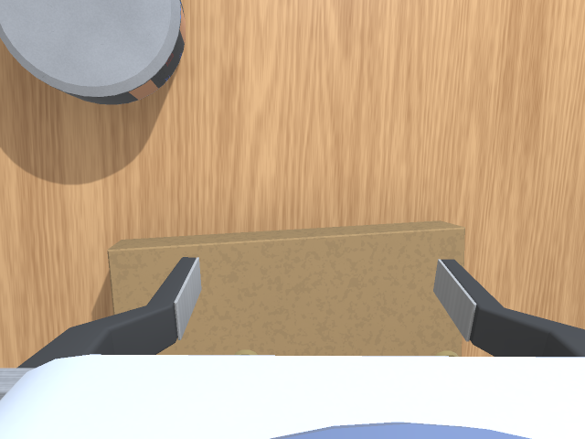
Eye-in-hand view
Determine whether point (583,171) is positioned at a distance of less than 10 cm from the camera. nope
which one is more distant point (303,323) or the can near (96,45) point (303,323)
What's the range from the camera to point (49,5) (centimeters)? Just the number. 18.2
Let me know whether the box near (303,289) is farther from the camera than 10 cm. yep
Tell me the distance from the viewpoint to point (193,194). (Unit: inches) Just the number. 9.4
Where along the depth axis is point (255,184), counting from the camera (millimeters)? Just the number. 244
